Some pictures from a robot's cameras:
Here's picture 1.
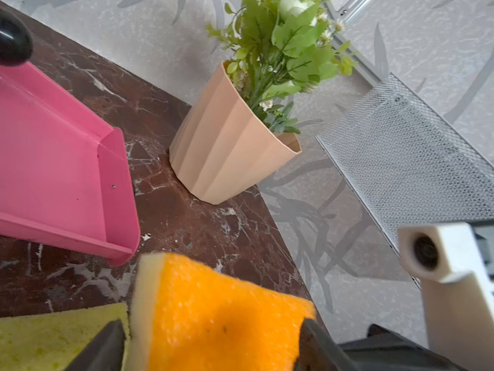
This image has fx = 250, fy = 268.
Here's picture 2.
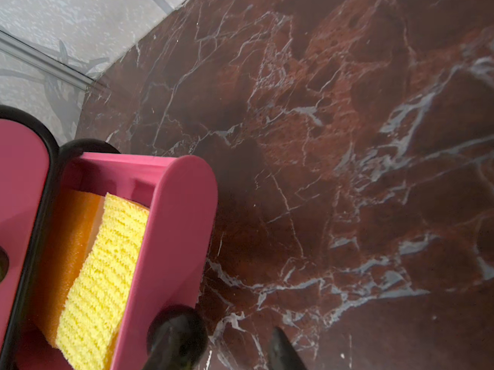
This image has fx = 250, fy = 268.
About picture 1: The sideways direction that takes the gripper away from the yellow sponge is right.
